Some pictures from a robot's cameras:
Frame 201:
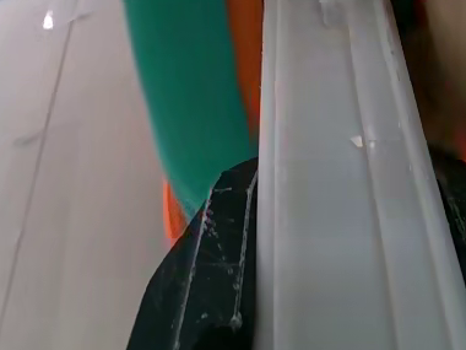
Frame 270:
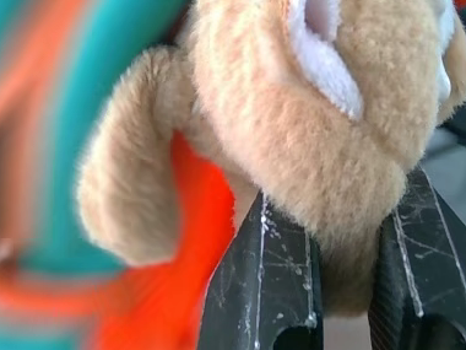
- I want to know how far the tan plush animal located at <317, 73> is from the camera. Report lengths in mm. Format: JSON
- {"value_mm": 62}
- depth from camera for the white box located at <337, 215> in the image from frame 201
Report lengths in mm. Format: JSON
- {"value_mm": 63}
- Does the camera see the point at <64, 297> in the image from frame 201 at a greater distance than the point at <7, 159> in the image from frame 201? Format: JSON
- {"value": false}
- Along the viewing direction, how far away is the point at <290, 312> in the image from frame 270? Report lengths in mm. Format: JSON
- {"value_mm": 60}
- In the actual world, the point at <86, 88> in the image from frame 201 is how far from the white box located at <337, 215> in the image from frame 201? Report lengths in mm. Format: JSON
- {"value_mm": 400}
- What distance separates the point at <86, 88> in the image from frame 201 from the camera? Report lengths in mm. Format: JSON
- {"value_mm": 430}
